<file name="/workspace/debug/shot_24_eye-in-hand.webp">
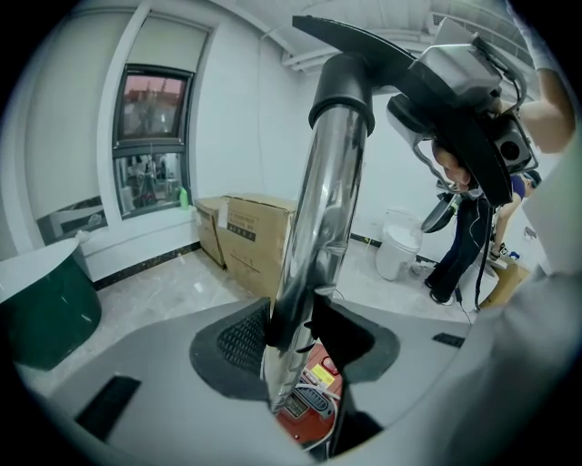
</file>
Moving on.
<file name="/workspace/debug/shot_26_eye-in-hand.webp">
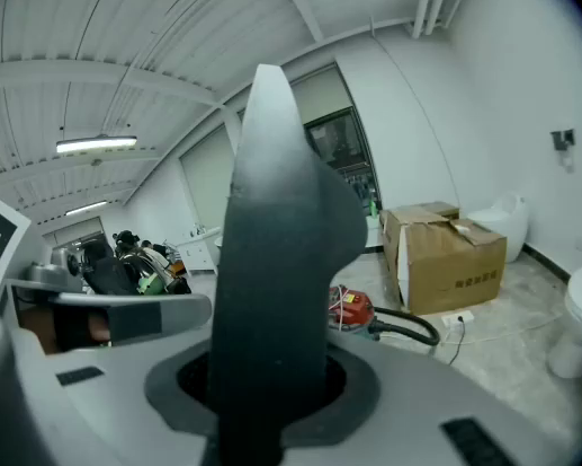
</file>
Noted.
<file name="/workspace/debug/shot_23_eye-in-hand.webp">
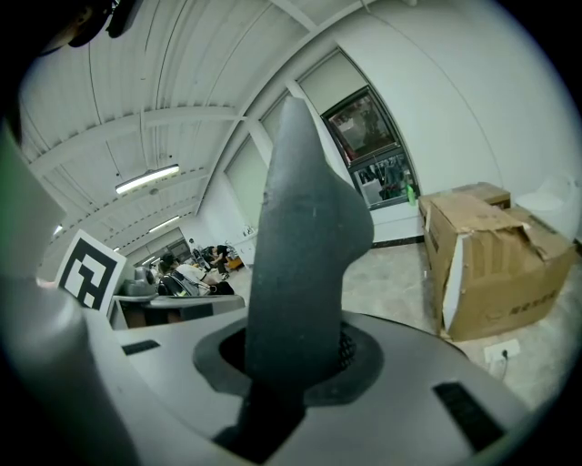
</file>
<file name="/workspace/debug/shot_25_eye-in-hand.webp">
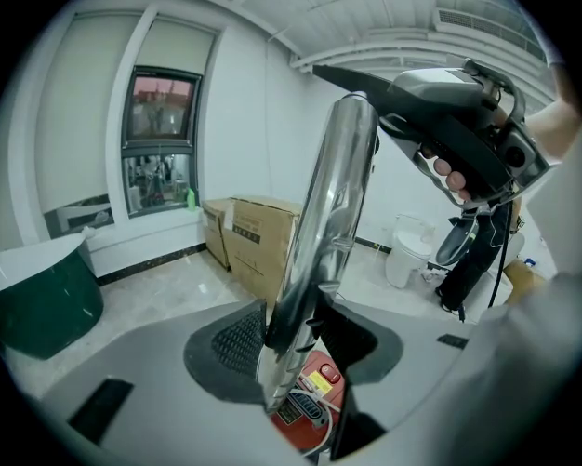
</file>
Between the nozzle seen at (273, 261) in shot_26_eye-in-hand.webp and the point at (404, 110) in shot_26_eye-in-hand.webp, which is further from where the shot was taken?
point at (404, 110) in shot_26_eye-in-hand.webp
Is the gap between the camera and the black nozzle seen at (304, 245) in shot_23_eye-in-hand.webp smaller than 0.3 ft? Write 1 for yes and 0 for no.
1
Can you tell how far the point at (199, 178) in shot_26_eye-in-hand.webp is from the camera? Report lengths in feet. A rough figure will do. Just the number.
10
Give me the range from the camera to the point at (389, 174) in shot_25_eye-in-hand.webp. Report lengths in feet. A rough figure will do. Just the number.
5
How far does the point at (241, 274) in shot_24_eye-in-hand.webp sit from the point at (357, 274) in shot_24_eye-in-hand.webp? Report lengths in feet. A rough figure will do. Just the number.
3
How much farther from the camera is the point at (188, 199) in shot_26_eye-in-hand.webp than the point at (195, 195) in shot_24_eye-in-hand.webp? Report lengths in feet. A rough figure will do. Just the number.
6
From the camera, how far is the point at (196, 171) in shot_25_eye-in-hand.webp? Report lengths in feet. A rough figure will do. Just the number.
4
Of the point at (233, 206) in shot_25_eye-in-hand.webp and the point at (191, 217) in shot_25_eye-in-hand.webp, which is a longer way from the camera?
point at (191, 217) in shot_25_eye-in-hand.webp
